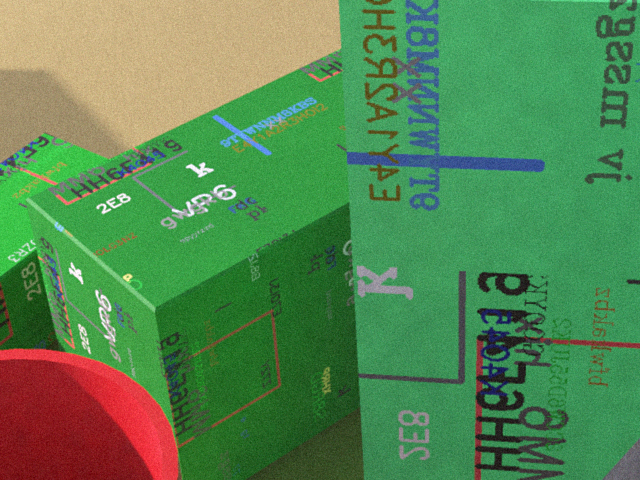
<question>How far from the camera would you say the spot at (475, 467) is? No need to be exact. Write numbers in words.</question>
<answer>Two hundred eighty millimetres.</answer>
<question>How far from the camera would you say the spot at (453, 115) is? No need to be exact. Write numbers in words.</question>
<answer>Two hundred thirty millimetres.</answer>
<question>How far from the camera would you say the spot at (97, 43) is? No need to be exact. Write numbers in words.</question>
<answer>Six hundred thirteen millimetres.</answer>
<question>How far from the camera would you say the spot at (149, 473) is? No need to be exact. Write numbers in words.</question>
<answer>Three hundred four millimetres.</answer>
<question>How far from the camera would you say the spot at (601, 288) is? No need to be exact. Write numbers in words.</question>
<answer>Two hundred forty-seven millimetres.</answer>
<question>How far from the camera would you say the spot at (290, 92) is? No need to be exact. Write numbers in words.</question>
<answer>Four hundred thirty-three millimetres.</answer>
